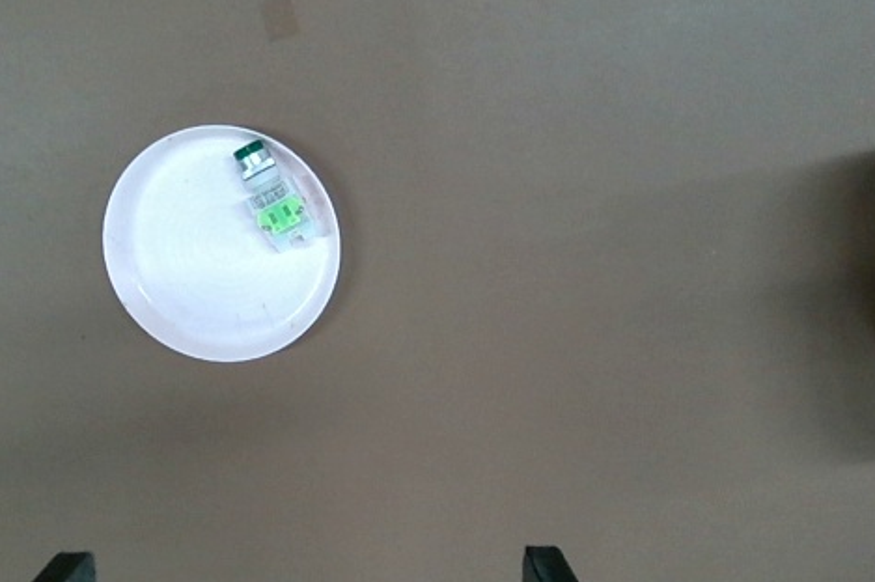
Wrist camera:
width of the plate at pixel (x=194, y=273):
7.3 in
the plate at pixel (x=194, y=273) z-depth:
22.8 in
